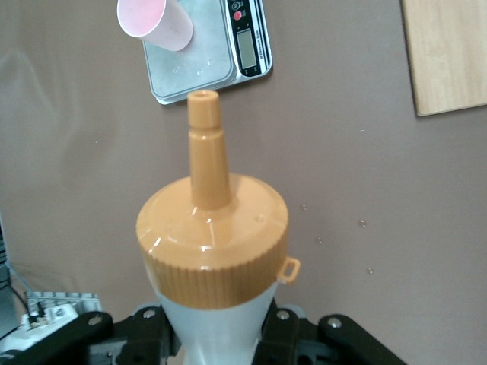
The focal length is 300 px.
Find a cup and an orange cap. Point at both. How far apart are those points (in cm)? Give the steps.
Cup: at (161, 23), depth ~ 36.3 cm
Orange cap: at (211, 230), depth ~ 8.9 cm
Offset in the image plane ~ 23.3 cm
Depth offset = 36.3 - 8.9 = 27.4 cm
Distance = sqrt(offset in the image plane**2 + depth offset**2) = sqrt(23.3**2 + 27.4**2) = 36.0 cm
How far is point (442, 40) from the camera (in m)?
0.353
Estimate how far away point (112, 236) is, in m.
0.580
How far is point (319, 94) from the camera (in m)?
0.423
